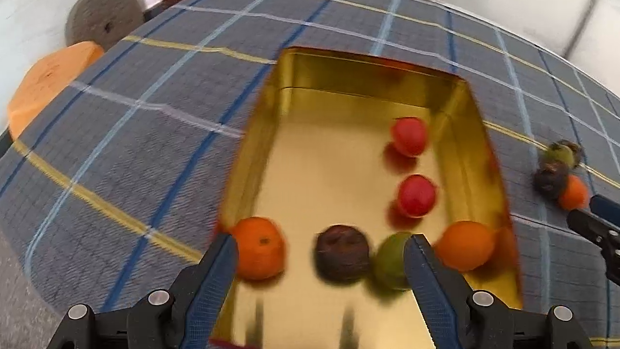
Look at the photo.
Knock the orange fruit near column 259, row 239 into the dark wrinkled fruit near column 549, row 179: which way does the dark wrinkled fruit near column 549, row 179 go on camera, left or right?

right

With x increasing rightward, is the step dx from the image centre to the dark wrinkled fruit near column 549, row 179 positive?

yes

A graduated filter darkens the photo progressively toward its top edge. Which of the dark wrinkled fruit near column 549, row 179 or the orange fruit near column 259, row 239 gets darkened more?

the dark wrinkled fruit

